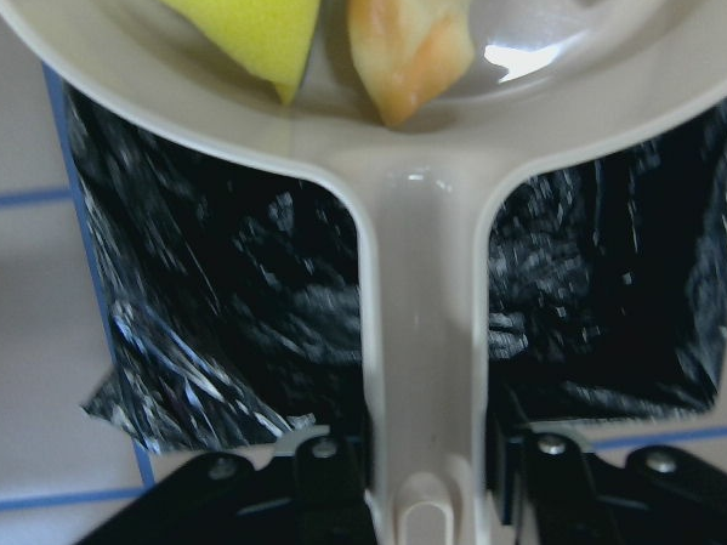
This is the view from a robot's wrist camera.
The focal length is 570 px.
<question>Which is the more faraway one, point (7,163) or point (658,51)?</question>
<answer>Point (7,163)</answer>
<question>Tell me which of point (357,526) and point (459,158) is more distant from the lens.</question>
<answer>Point (459,158)</answer>
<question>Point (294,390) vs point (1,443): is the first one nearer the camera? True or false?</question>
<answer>True</answer>
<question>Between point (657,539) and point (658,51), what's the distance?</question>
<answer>5.2 inches</answer>
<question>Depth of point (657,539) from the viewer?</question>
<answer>3.9 inches</answer>
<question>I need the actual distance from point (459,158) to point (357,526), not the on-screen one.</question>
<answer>3.8 inches</answer>
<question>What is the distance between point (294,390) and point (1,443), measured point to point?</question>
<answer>10.4 inches</answer>
